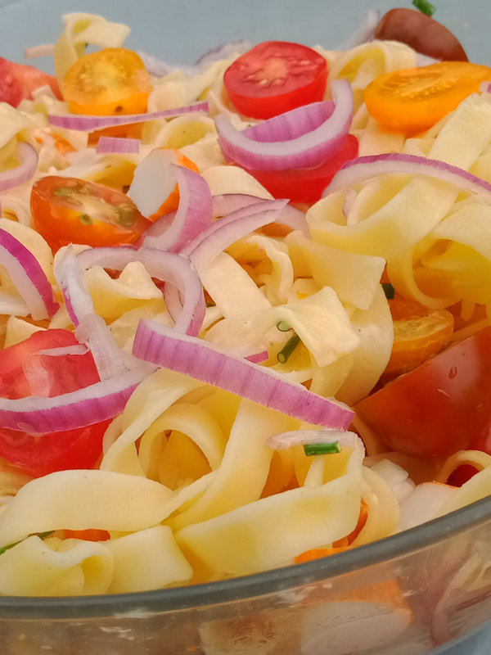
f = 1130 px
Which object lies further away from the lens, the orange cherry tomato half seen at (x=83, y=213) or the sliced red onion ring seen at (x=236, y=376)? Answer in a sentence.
Between the orange cherry tomato half seen at (x=83, y=213) and the sliced red onion ring seen at (x=236, y=376), the one lying at greater depth is the orange cherry tomato half.
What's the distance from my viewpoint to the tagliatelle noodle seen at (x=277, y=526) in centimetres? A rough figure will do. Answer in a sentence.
From the lens, the tagliatelle noodle seen at (x=277, y=526) is about 20cm away.
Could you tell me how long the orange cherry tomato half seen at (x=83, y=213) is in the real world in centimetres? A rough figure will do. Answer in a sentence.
At full length, the orange cherry tomato half seen at (x=83, y=213) measures close to 3cm.
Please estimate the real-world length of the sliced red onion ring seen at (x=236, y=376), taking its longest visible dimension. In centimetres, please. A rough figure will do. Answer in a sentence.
The length of the sliced red onion ring seen at (x=236, y=376) is about 4cm.
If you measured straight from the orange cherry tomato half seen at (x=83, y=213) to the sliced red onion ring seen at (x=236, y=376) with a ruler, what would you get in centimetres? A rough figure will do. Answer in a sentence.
The orange cherry tomato half seen at (x=83, y=213) and the sliced red onion ring seen at (x=236, y=376) sit about 8cm from each other.
